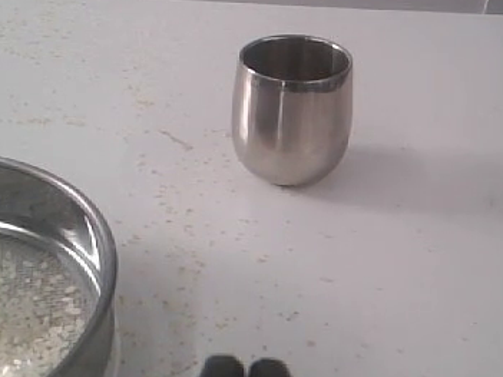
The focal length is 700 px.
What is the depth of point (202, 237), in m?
0.403
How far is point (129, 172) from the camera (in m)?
0.453
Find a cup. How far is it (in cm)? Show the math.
Position in the image: (307, 113)
Opposite edges: (292, 35), (292, 185)
Apparent size = 185 - 35 = 150 px
Real size ~ 9.3 cm
Depth = focal length * real size / apparent size = 700 * 9.3 / 150 = 43.4 cm
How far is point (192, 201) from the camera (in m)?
0.431
